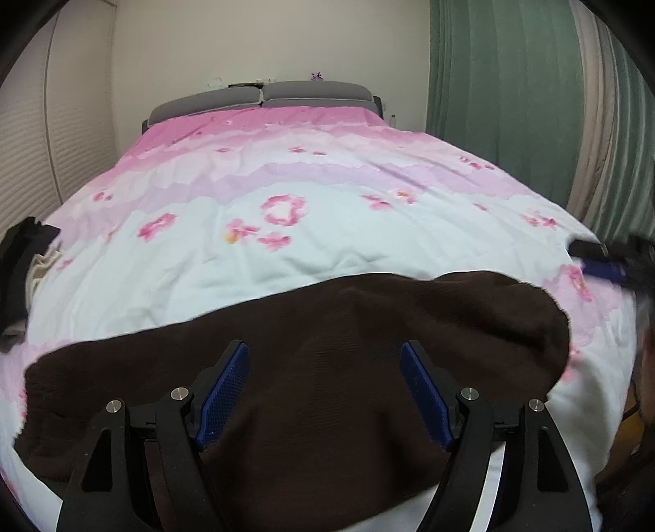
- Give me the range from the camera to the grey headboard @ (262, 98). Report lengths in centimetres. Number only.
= 149.9
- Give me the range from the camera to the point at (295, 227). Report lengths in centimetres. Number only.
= 31.9
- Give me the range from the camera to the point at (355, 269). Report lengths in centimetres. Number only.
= 28.0
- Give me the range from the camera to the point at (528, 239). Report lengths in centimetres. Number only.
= 34.8
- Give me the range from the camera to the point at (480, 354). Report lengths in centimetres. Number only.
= 16.2
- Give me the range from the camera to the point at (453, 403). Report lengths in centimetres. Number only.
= 6.5
